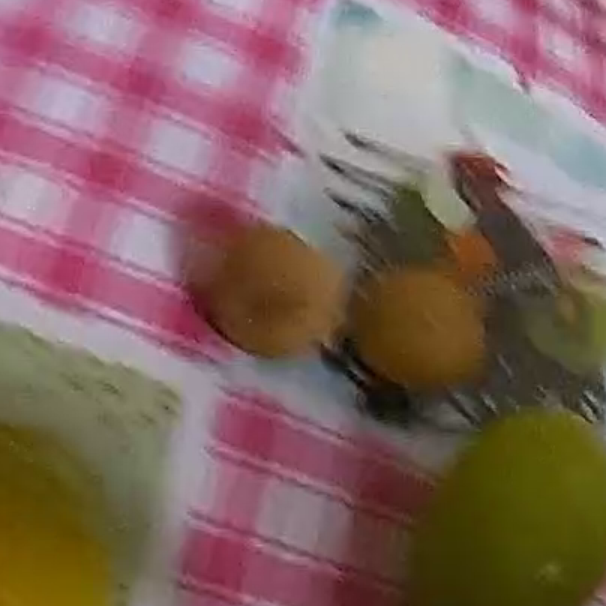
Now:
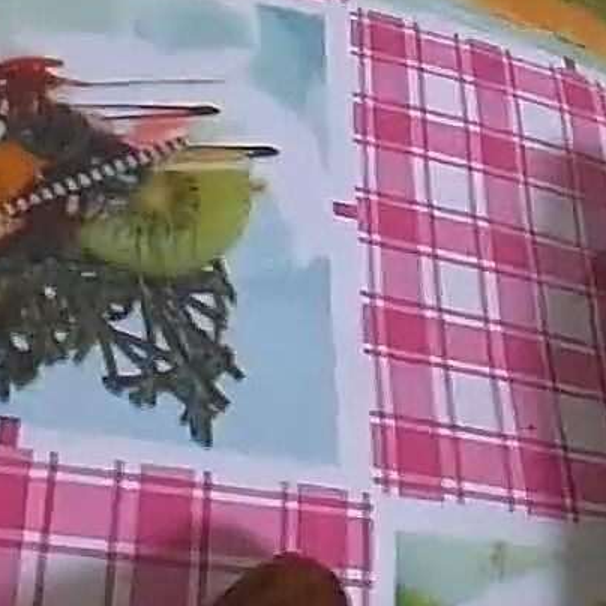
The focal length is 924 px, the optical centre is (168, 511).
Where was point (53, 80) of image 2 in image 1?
[501, 182]
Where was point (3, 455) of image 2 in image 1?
hidden
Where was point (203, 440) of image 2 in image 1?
hidden
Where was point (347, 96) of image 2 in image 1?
out of view
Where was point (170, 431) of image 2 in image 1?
hidden
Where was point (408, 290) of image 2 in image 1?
out of view
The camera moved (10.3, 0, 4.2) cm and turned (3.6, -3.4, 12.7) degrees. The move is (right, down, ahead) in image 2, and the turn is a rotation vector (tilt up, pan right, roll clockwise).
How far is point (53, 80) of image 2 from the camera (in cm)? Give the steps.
Same point in image 1: (501, 182)
Lens distortion: too large to triangulate
Depth ≈ 17.4 cm
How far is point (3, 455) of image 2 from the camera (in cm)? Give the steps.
Same point in image 1: hidden, so can't triangulate
Depth ≈ 14.5 cm
